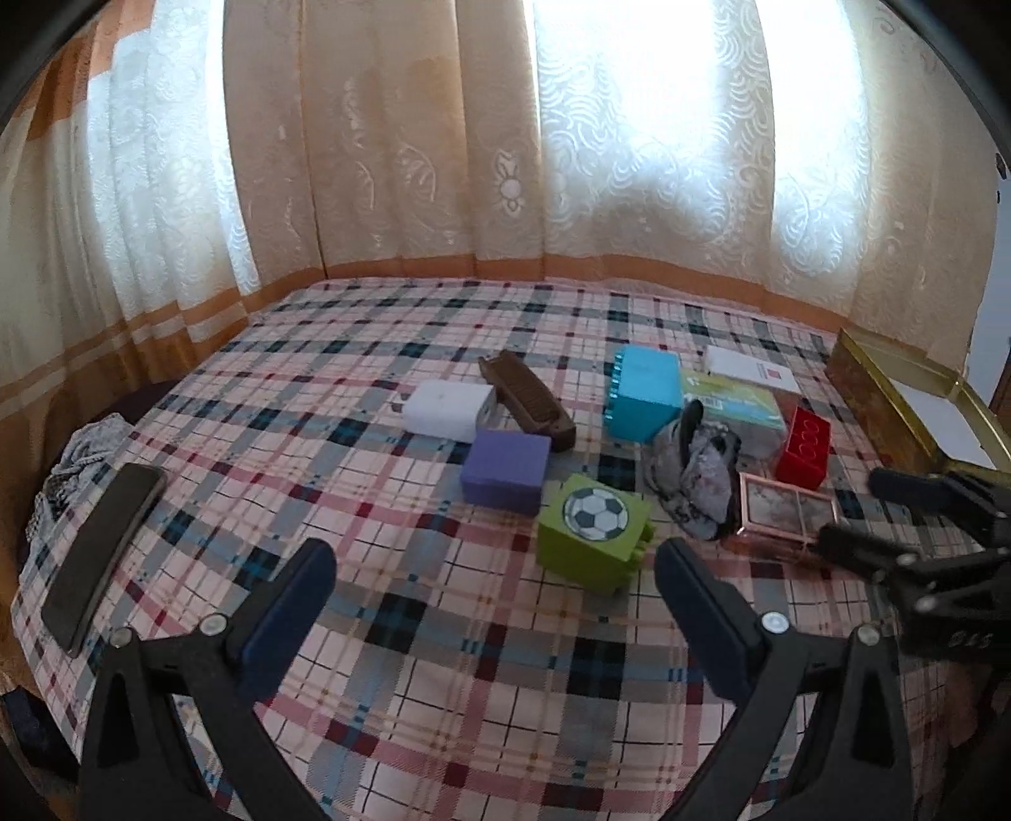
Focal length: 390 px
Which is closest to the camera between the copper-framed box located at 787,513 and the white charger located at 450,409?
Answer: From the camera's viewpoint, the closer of the copper-framed box located at 787,513 and the white charger located at 450,409 is the copper-framed box.
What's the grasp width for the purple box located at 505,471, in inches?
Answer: The purple box located at 505,471 measures 1.6 inches across.
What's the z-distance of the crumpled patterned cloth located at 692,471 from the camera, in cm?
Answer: The crumpled patterned cloth located at 692,471 has a depth from the camera of 15.9 centimetres.
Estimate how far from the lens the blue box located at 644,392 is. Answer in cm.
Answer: The camera is separated from the blue box located at 644,392 by 20.7 centimetres.
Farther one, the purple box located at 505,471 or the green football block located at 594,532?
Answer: Of the pair the purple box located at 505,471 and the green football block located at 594,532, the one farther out is the purple box.
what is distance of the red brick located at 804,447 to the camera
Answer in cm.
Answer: The red brick located at 804,447 sits 17.9 centimetres from the camera.
